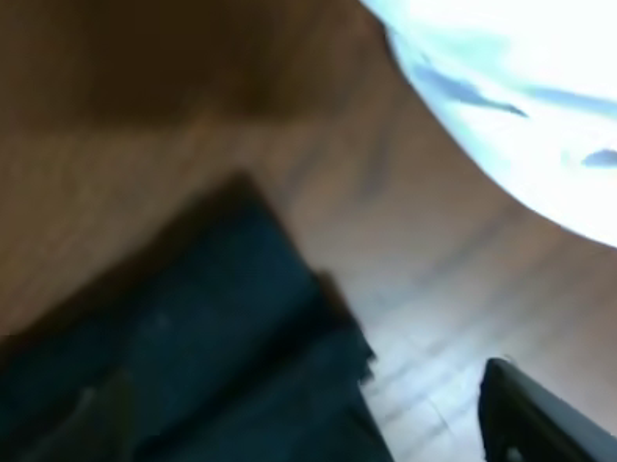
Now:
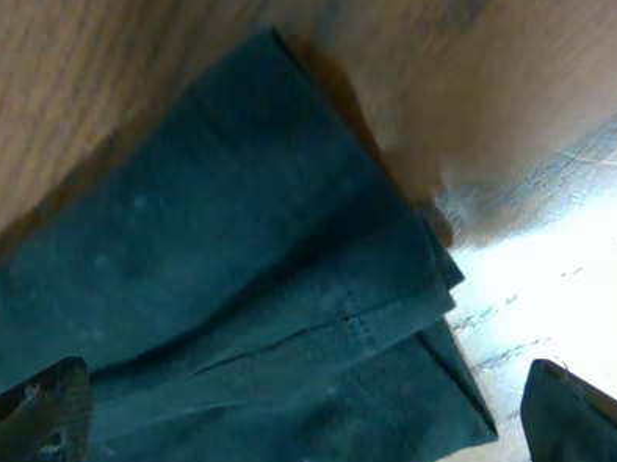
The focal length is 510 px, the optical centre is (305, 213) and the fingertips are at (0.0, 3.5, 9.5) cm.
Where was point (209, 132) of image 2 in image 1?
[212, 263]
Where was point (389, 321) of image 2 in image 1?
[331, 397]
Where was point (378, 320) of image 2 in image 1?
[325, 397]
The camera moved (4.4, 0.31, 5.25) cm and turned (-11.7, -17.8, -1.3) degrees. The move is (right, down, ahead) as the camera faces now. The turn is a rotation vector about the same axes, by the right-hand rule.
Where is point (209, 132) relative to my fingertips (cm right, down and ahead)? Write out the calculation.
Same point in image 1: (212, 263)
Lens distortion: small
Corrected for the turn = (212, 263) rotated by (11.7, 17.8, 1.3) degrees = (372, 157)
Disparity in x = 372 - 209 = 163 px
Pixels from centre = 372 - 305 = 67 px
Depth = (focal length · move right - pixels from centre · move ahead) / disparity = (510 · 4.4 - 67 · 5.25) / 163 = (2244 - 351.75) / 163 = 1892.25 / 163 = 11.6 cm
Right of the camera = (x - centre x) · depth / focal length = (209 - 305) · 11.6 / 510 = -2.2 cm
Down from the camera = (y - centre y) · depth / focal length = (132 - 213) · 11.6 / 510 = -1.8 cm
From the fingertips = (right, down, depth) - fingertips = (-2.2, -1.8, 11.6) - (0.0, 3.5, 9.5) = (-2.2, -5.3, 2.1) cm
Between the fingers? no
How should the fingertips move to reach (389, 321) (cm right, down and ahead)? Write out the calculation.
Same point in image 1: (331, 397)
Lens distortion: small
Corrected for the turn = (331, 397) rotated by (11.7, 17.8, 1.3) degrees = (489, 295)
Disparity in x = 489 - 389 = 100 px
Pixels from centre = 489 - 305 = 184 px
Depth = (focal length · move right - pixels from centre · move ahead) / disparity = (510 · 4.4 - 184 · 5.25) / 100 = (2244 - 966) / 100 = 1278 / 100 = 12.8 cm
Right of the camera = (x - centre x) · depth / focal length = (389 - 305) · 12.8 / 510 = 2.1 cm
Down from the camera = (y - centre y) · depth / focal length = (321 - 213) · 12.8 / 510 = 2.7 cm
From the fingertips = (right, down, depth) - fingertips = (2.1, 2.7, 12.8) - (0.0, 3.5, 9.5) = (2.1, -0.8, 3.3) cm
Between the fingers? no
